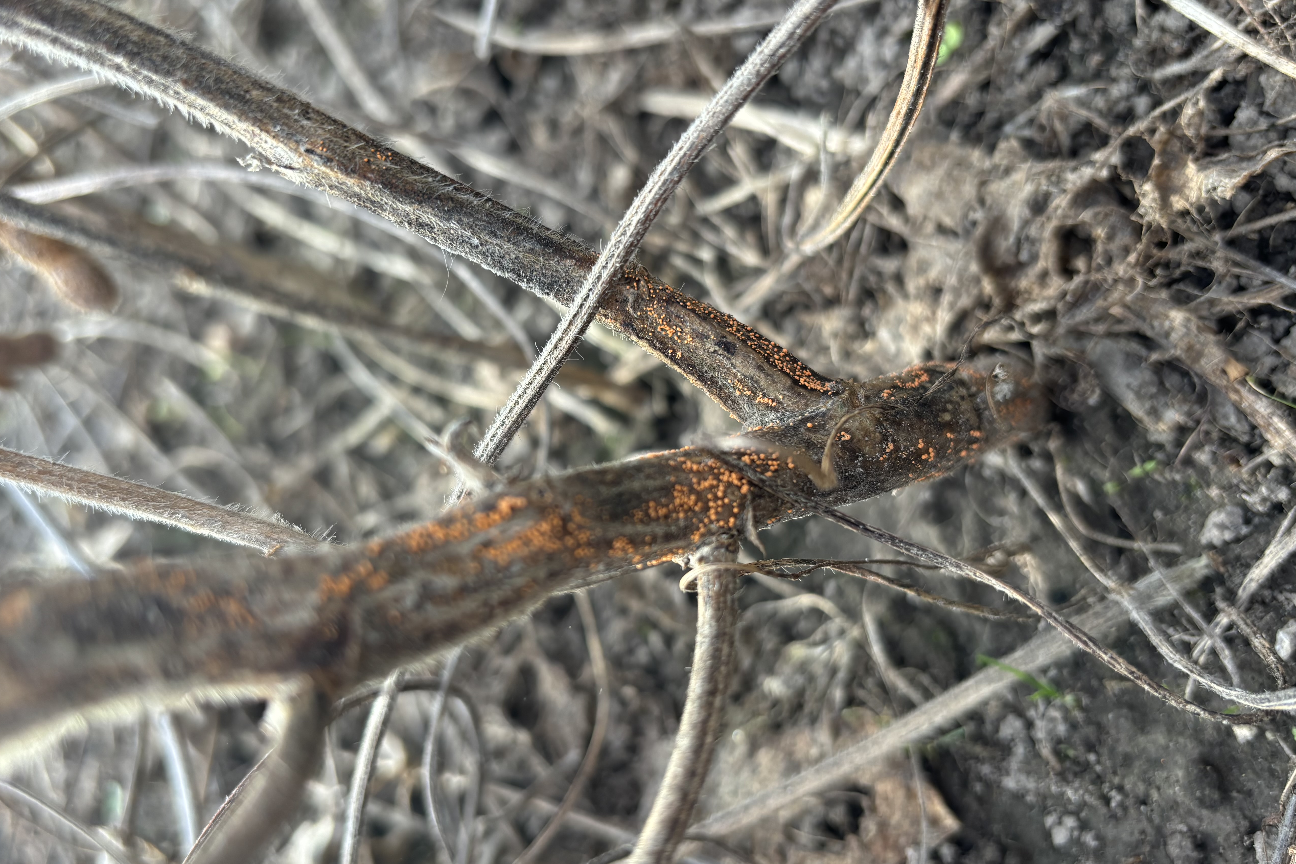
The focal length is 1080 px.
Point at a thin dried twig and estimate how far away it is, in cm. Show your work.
Location: (942, 706)
Opposite edges: (691, 832), (1207, 563)
Span in the image = sqrt((1207 - 691)^2 + (832 - 563)^2) = 582 px
Actual span ≈ 6.8 cm
Depth = focal length * actual span / span in the image = 1080 * 6.8 / 582 = 12.6 cm
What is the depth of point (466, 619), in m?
0.081
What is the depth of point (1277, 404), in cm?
10.9
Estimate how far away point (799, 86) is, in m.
0.148
